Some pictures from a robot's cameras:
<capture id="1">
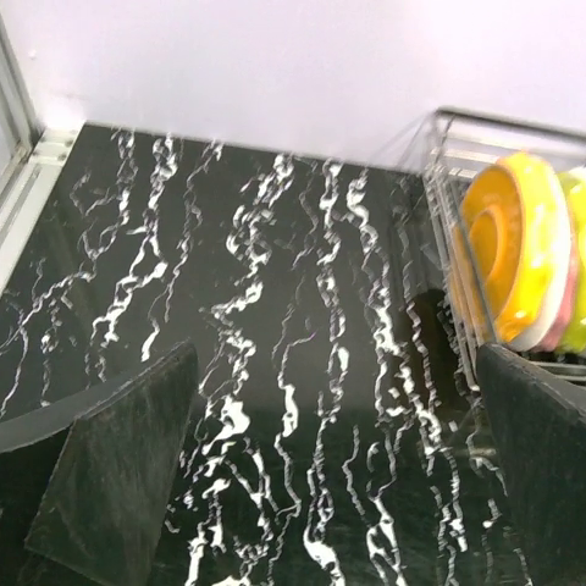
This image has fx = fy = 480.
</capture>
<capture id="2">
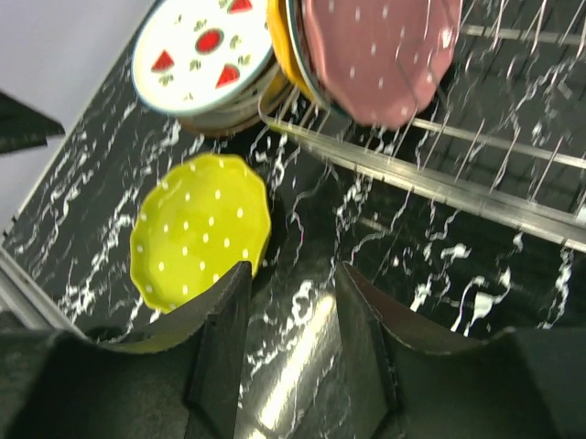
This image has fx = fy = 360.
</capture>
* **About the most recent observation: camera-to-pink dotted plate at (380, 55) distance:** 29.7 centimetres
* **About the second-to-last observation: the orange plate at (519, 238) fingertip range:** 32.3 centimetres
